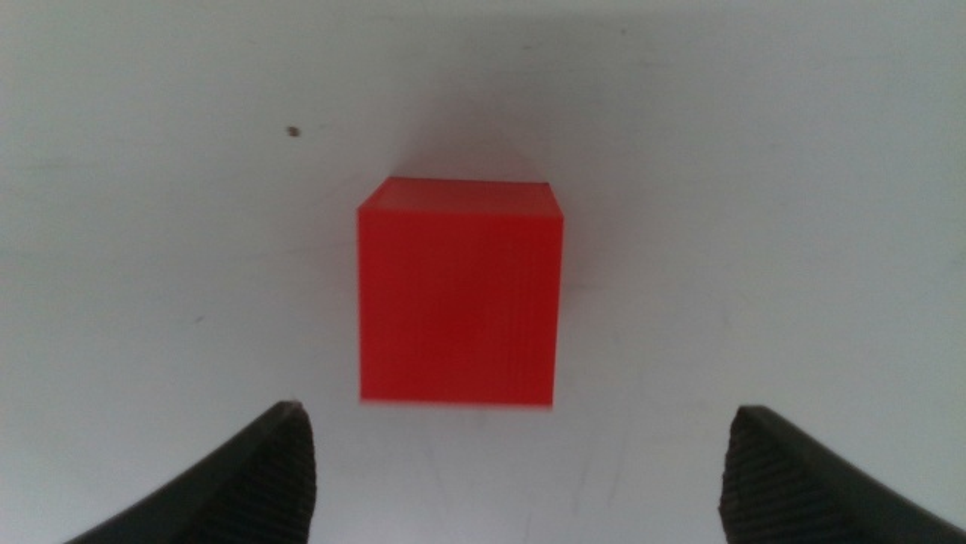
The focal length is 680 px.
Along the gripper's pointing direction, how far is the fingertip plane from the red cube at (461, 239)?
0.050 metres

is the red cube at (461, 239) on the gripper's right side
nope

